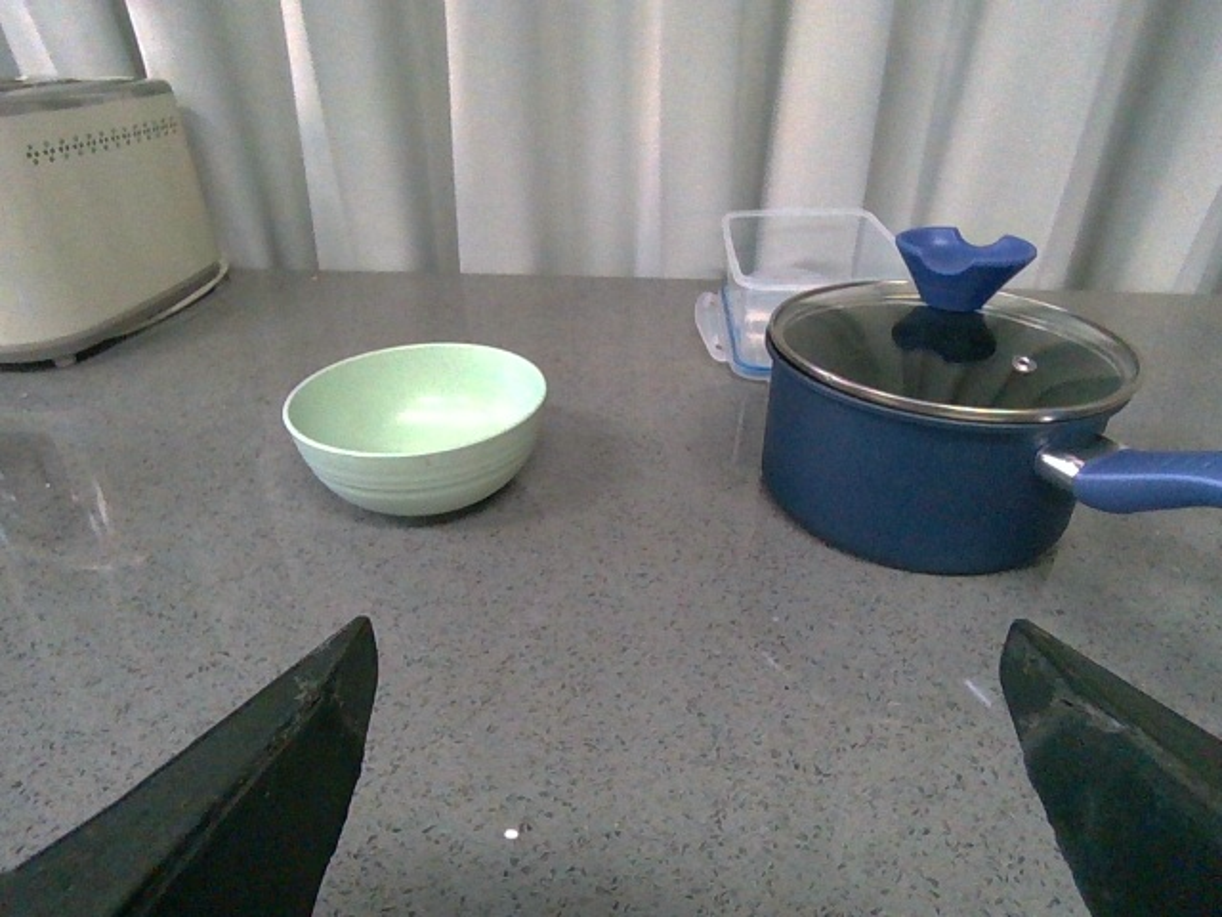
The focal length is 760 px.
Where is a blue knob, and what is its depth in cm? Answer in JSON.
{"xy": [957, 276], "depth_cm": 33.6}
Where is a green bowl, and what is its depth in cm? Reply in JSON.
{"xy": [417, 428], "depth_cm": 44.9}
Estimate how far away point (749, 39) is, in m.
0.655
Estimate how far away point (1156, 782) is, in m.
0.075
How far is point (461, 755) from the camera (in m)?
0.268
